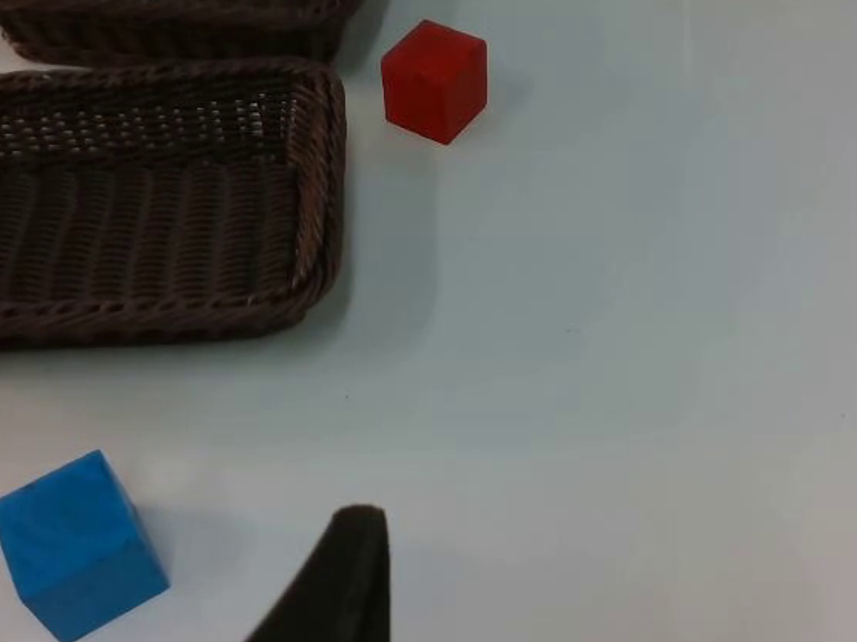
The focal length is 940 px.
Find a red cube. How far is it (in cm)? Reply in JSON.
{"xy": [435, 79], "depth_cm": 55.9}
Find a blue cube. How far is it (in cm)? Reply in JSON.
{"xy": [76, 545], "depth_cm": 37.4}
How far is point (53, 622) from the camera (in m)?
0.38
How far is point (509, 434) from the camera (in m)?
0.45
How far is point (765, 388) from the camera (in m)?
0.46
